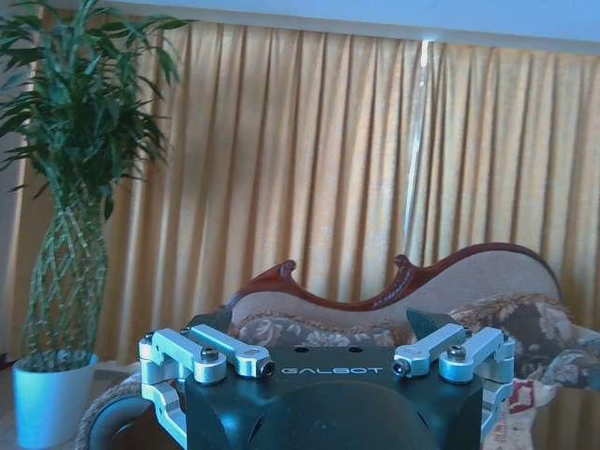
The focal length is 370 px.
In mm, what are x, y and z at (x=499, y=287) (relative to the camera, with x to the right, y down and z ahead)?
(938, 271, 1741)

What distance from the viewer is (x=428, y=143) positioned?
7.817ft

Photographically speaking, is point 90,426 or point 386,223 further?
point 386,223

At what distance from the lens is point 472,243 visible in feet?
7.848

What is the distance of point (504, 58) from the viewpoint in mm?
2418

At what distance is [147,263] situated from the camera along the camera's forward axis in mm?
2391

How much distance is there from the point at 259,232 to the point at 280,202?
0.235 m

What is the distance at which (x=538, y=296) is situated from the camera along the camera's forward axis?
1.587 m

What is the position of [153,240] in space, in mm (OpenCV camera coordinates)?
(-962, 67, 2391)

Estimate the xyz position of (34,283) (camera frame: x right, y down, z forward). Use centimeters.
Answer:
(-118.4, 23.7, 162.1)

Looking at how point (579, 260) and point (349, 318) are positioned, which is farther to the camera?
point (579, 260)

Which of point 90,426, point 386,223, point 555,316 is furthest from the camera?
point 386,223

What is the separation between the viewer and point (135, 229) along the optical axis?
2.380 m

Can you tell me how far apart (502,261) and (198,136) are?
1923 mm

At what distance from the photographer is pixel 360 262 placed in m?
2.394

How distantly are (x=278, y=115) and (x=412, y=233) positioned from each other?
115.5 centimetres

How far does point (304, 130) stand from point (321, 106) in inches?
7.65

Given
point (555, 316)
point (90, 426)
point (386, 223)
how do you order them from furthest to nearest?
point (386, 223)
point (555, 316)
point (90, 426)

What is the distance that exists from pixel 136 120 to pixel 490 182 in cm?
214.2

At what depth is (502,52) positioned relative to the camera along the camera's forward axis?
7.936 feet

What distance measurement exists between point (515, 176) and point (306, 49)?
63.18 inches

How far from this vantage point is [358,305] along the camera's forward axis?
1816 millimetres
